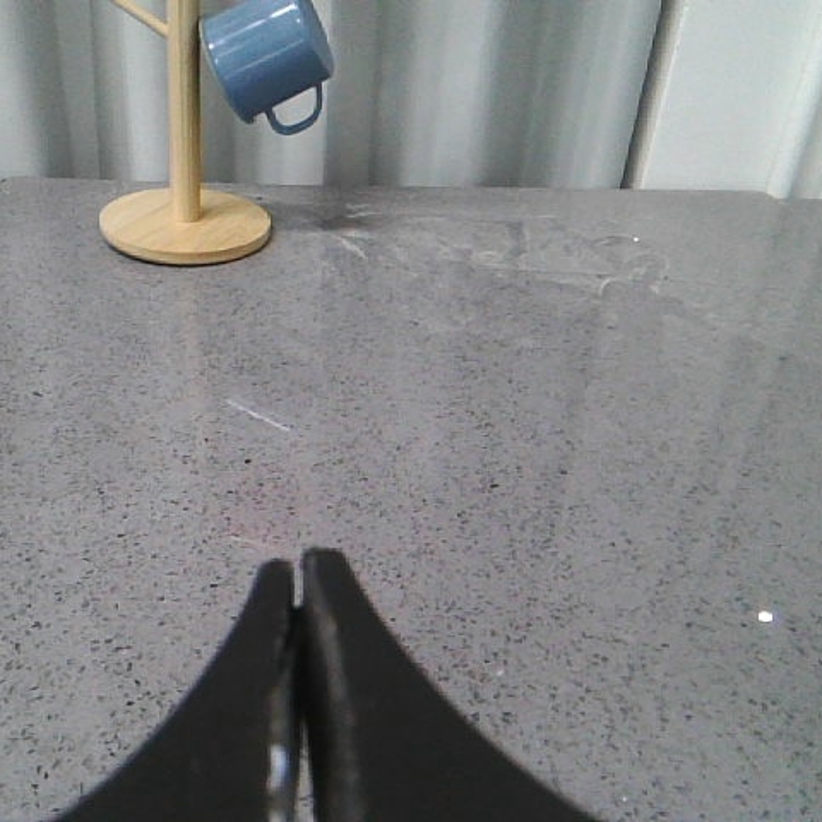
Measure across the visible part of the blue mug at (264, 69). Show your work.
True size ≈ 7.4 cm
Edges: (223, 87), (326, 42)
Size in the image = √((326 − 223)² + (87 − 42)²) = 112 px
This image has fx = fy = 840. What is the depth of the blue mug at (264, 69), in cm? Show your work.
Distance = focal length × true size / size in the image = 840 × 7.4 / 112 = 55.5 cm
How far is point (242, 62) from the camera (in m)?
0.531
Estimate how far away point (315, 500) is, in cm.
37.1
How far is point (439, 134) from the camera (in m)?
0.752
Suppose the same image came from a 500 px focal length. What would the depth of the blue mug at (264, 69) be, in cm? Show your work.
Distance = focal length × true size / size in the image = 500 × 7.4 / 112 = 33.0 cm
